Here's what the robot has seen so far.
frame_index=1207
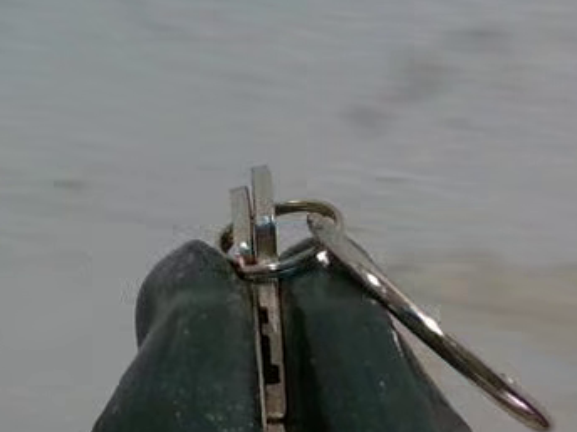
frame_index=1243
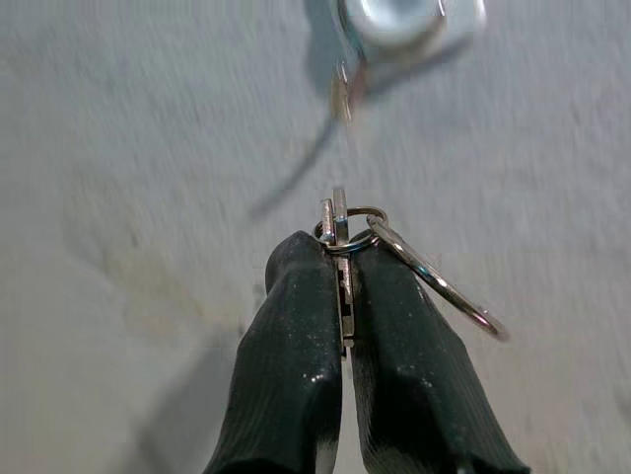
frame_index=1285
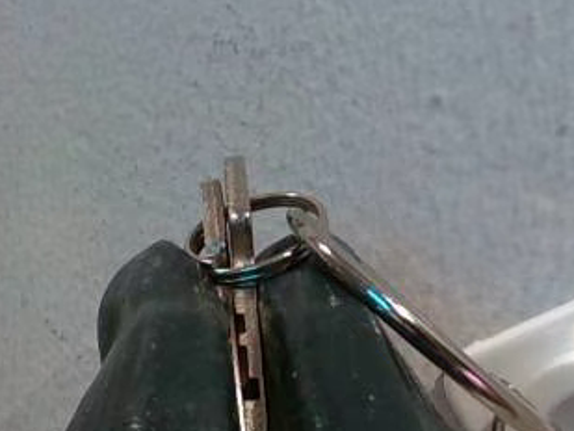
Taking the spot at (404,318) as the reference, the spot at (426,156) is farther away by 0.03 metres.
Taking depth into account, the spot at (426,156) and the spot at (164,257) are 0.05 metres apart.
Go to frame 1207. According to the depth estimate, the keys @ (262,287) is 0.09 metres from the camera.
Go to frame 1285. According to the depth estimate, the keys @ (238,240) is 0.10 metres from the camera.
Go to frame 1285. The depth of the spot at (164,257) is 0.09 metres.
